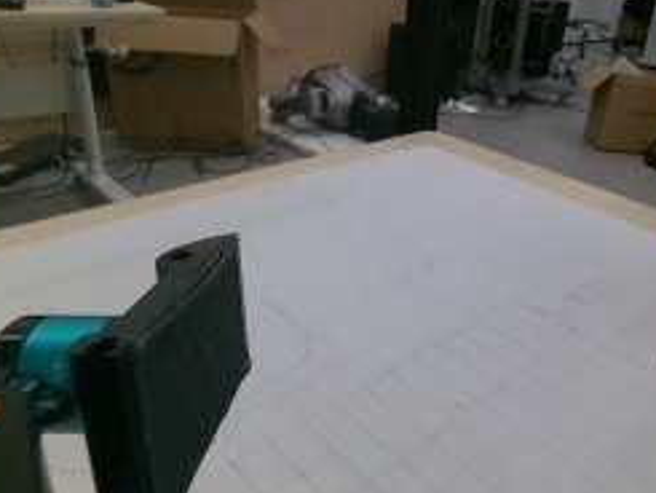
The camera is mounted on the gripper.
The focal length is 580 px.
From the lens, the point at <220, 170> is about 89 inches away.
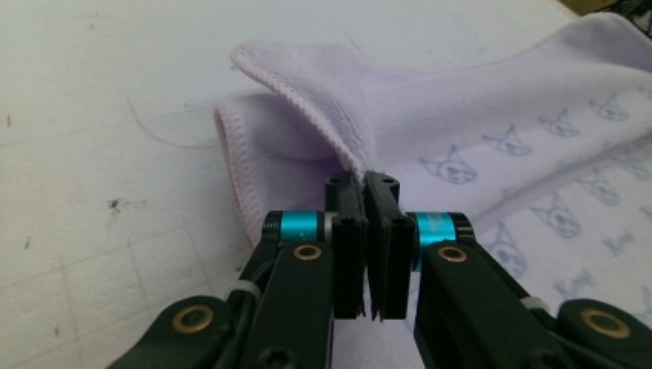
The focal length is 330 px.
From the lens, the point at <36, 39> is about 6 inches away.
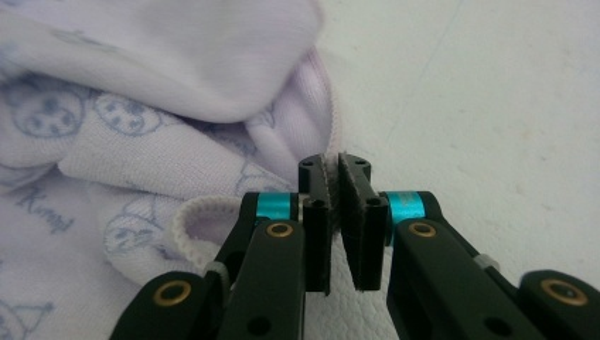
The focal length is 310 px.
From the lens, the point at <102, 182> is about 4 inches away.
